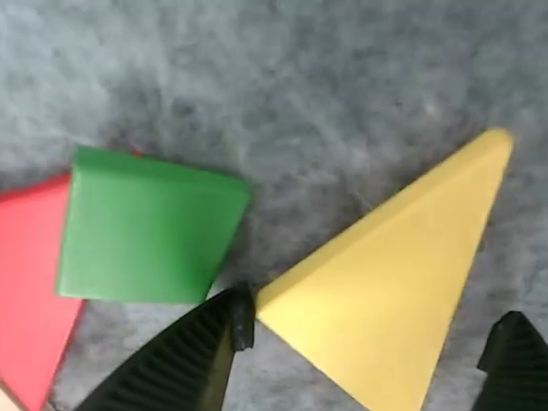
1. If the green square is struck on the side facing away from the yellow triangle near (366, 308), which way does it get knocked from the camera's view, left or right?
right
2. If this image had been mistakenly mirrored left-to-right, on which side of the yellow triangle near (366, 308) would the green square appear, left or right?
right
